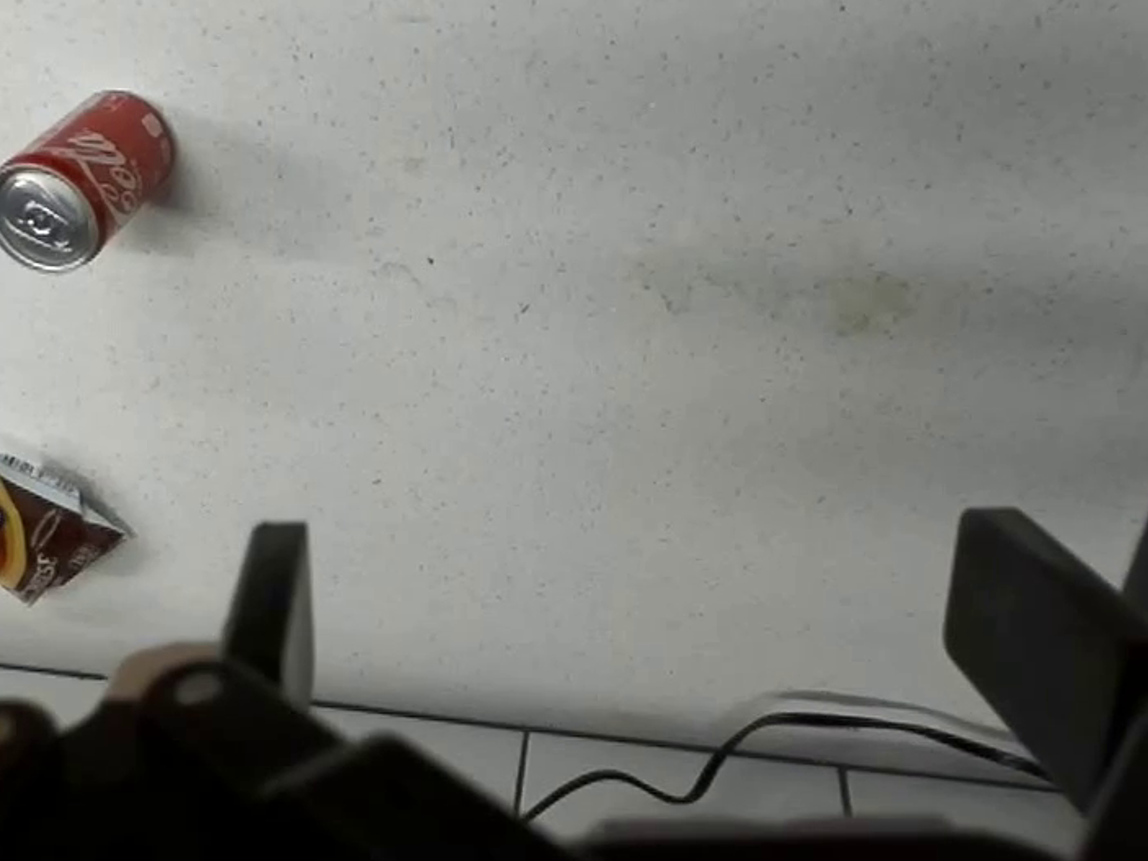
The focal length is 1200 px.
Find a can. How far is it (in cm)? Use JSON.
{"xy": [79, 180], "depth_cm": 53.6}
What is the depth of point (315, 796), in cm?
9.3
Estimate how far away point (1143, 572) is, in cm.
62.0
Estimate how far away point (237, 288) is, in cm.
66.4
